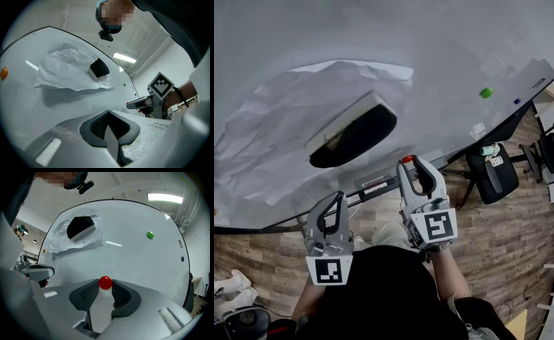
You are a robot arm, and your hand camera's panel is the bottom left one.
What depth would a depth sensor at the camera report for the white whiteboard near <131, 260>?
~13.9 centimetres
Work out how far the point at <133, 262> is from the point at <125, 263>.
~2.6 centimetres
the point at <107, 243> vs the small round red magnet near <106, 282>, which is further away
the point at <107, 243>
